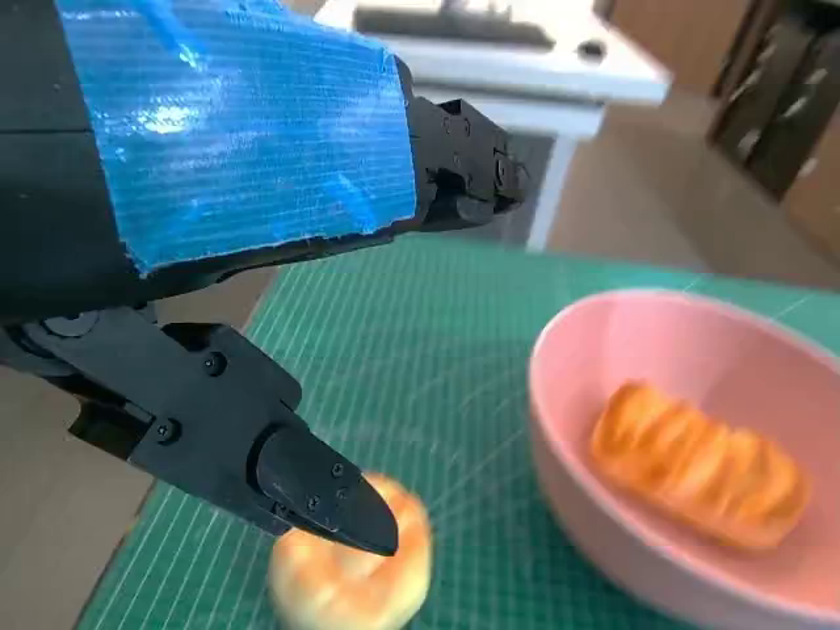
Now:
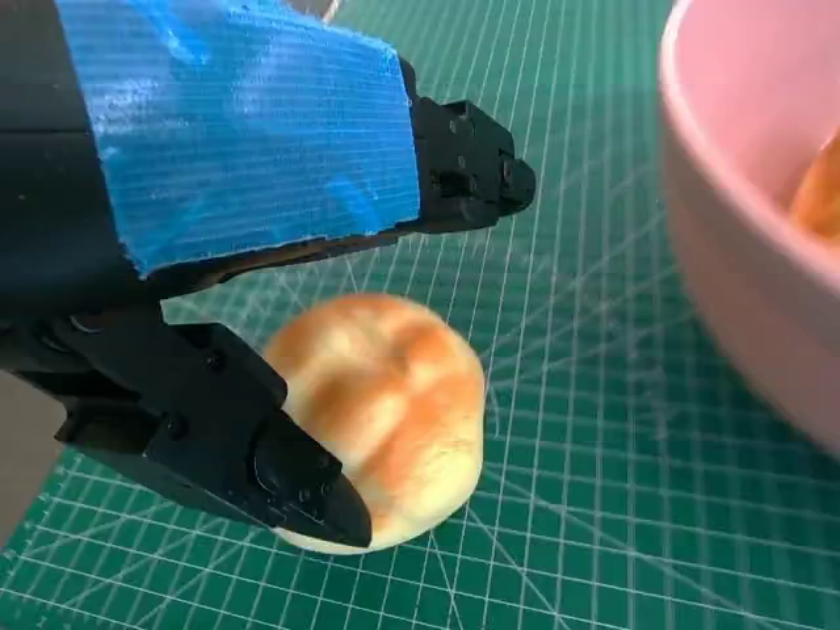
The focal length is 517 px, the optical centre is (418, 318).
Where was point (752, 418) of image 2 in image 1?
[575, 560]
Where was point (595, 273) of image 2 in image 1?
[487, 464]
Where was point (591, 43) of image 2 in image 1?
[480, 301]
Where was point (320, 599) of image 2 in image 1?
out of view
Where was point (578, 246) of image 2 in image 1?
[477, 444]
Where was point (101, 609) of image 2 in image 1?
out of view
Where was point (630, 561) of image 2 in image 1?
out of view
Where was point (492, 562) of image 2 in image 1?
out of view
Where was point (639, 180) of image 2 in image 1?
[512, 403]
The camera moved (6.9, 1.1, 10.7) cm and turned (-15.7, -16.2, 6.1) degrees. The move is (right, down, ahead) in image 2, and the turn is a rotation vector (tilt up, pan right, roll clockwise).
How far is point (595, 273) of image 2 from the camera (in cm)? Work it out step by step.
In image 1: (487, 464)
Lens distortion: small
Without the rotation = (487, 464) rotated by (15.7, 16.2, -6.1) degrees = (649, 307)
Disparity in x = 649 - 595 = 54 px
Pixels from centre = 649 - 418 = 231 px
Depth = (focal length × move right - pixels from centre × move ahead) / disparity = (517 × 6.9 - 231 × 10.7) / 54 = (3567.3 - 2471.7) / 54 = 1095.6 / 54 = 20.3 cm
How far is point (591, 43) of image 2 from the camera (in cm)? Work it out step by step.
In image 1: (480, 301)
Lens distortion: small
Without the rotation = (480, 301) rotated by (15.7, 16.2, -6.1) degrees = (635, 130)
Disparity in y = 130 - 43 = 87 px
Pixels from centre = 130 - 318 = -188 px
Depth = (focal length × move down - pixels from centre × move ahead) / disparity = (517 × 1.1 - (-188) × 10.7) / 87 = (568.7 - (-2011.6)) / 87 = 2580.3 / 87 = 29.7 cm
